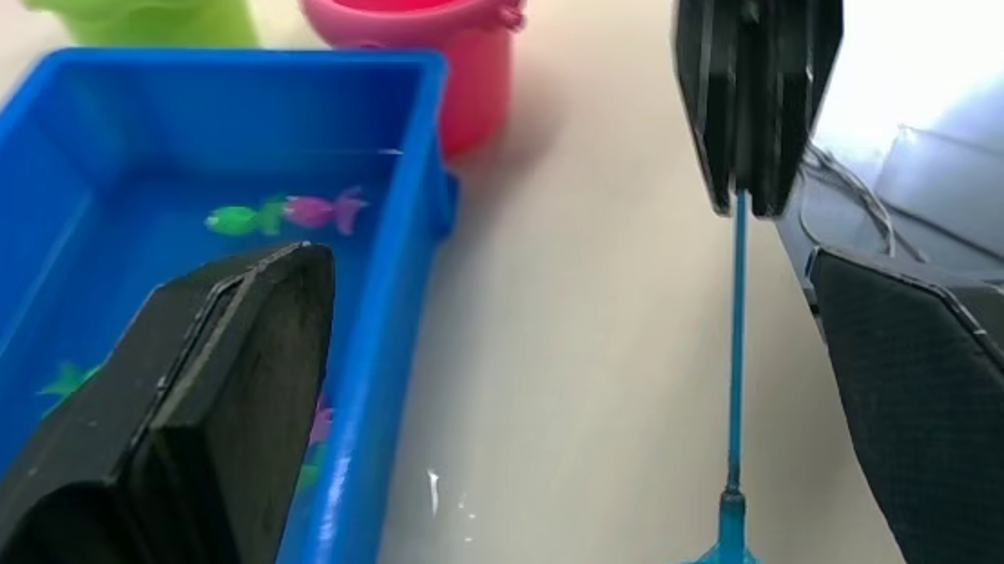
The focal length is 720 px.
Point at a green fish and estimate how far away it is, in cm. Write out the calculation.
Location: (234, 218)
Edges: (209, 216), (281, 216)
Apparent size = 281 − 209 = 72 px
Physical size ≈ 3.7 cm
Distance from the camera = focal length × physical size / apparent size = 720 × 3.7 / 72 = 37.0 cm
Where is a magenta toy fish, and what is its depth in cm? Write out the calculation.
Location: (310, 213)
Edges: (289, 220), (361, 209)
Apparent size = √((361 − 289)² + (220 − 209)²) = 73 px
Physical size ≈ 3.5 cm
Distance from the camera = focal length × physical size / apparent size = 720 × 3.5 / 73 = 34.5 cm
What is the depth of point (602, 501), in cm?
27.4
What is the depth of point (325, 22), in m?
0.34
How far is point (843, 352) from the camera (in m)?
0.09
